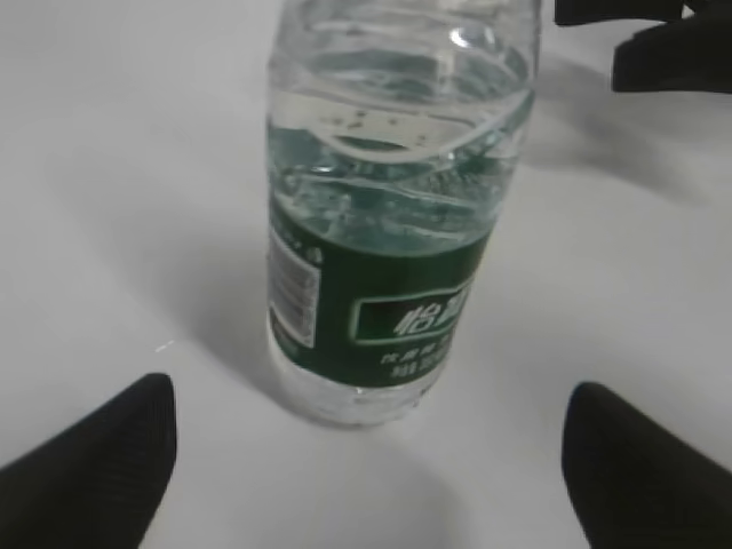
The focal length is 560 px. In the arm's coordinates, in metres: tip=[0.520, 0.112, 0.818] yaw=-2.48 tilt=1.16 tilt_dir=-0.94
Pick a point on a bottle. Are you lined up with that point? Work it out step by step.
Bottle: pixel (389, 228)
Going straight down, the gripper lands at: (361, 511)
Error right in the picture ≈ 0.001 m
Error up in the picture ≈ 0.029 m
Picture right, in the arm's axes = (cos(yaw), sin(yaw)) = (cos(-2.48), sin(-2.48)) = (-0.789, -0.614)
Picture up, in the arm's axes = (-sin(yaw), cos(yaw)) = (0.614, -0.789)
Move = error right × picture right + error up × picture up = 0.001 × (-0.789, -0.614) + 0.029 × (0.614, -0.789) = (0.017, -0.023) m
Goal = tip + move = (0.520, 0.112) + (0.017, -0.023) = (0.537, 0.089) m
Distance to move = √(0.017² + (-0.023)²) = 0.029 m
Lined up (within 0.02 m)? 0.029 ≥ 0.02, so no
